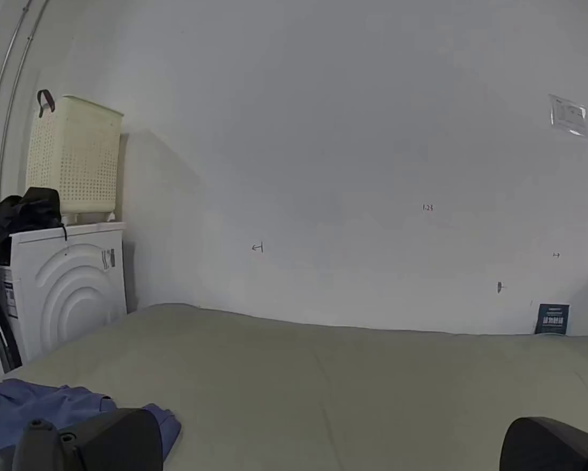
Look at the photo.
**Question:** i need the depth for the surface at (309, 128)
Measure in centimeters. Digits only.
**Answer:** 113.3

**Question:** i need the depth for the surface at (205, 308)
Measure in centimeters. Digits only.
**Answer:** 125.5

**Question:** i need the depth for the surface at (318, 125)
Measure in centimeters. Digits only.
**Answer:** 112.5

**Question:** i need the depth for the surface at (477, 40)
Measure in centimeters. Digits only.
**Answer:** 97.5

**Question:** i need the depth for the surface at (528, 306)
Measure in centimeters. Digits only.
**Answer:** 97.3

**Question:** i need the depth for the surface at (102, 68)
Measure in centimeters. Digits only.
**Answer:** 134.5

